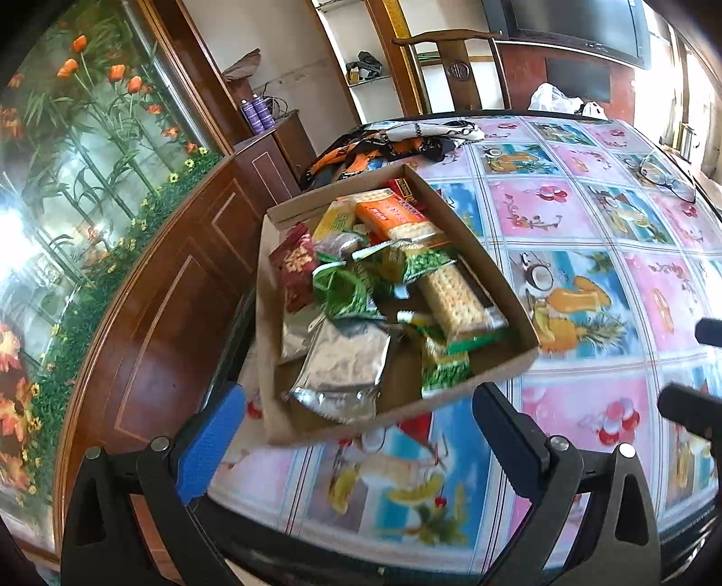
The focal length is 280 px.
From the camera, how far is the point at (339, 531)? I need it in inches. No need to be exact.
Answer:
Approximately 6 inches
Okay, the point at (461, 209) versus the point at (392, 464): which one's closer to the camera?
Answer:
The point at (392, 464)
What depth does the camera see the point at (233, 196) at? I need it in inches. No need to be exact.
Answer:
Approximately 45 inches
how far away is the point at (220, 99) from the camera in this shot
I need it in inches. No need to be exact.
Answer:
Approximately 41 inches
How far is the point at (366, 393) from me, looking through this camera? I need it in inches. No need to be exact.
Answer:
Approximately 8 inches
